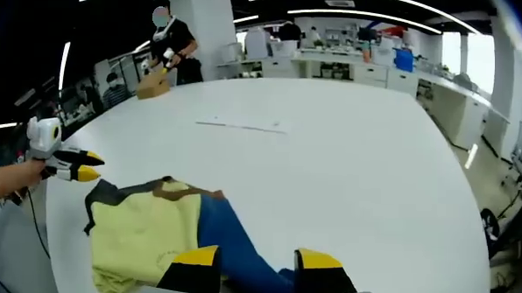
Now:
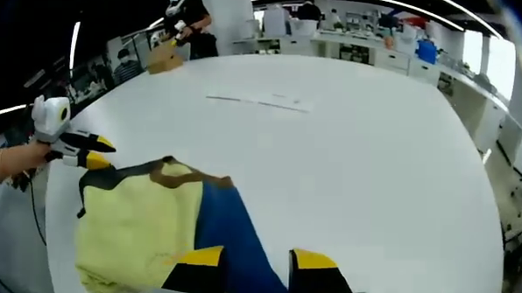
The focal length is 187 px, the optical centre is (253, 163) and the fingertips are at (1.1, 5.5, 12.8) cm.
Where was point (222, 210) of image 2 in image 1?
[217, 217]
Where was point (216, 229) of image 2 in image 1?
[213, 232]
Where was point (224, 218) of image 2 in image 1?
[219, 223]
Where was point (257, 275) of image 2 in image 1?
[253, 269]
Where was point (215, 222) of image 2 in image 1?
[212, 227]
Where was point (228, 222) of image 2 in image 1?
[222, 227]
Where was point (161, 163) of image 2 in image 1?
[161, 182]
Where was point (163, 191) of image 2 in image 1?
[166, 203]
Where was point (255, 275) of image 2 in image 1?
[252, 269]
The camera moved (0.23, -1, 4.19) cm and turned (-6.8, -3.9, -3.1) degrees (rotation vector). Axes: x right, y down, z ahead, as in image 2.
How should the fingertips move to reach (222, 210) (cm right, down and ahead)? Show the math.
Match in image 1: (217, 217)
Lens distortion: small
With the camera's turn undone = (217, 217) rotated by (6.8, 3.9, 3.1) degrees = (229, 192)
Parallax in y = 192 - 210 = -18 px
Pixels from centre = 192 - 163 = 29 px
Depth = (focal length · move down - pixels from centre · move ahead) / parallax = (187 · (-1) - 29 · 4.19) / (-18) = (-187 - 121.51) / (-18) = -308.51 / (-18) = 17.1 cm
Right of the camera ≈ -3.0 cm
Down from the camera ≈ 4.5 cm
Offset = (right, down, depth) - fingertips = (-3.0, 4.5, 17.1) - (1.1, 5.5, 12.8) = (-4.1, -1.0, 4.3) cm
Between the fingers? no
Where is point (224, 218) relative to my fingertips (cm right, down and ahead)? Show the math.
Match in image 1: (219, 223)
Lens distortion: too large to triangulate
Depth by eye ≈ 17.2 cm
Right of the camera ≈ -2.7 cm
Down from the camera ≈ 5.3 cm
Offset = (right, down, depth) - fingertips = (-2.7, 5.3, 17.2) - (1.1, 5.5, 12.8) = (-3.8, -0.2, 4.4) cm
Between the fingers? no
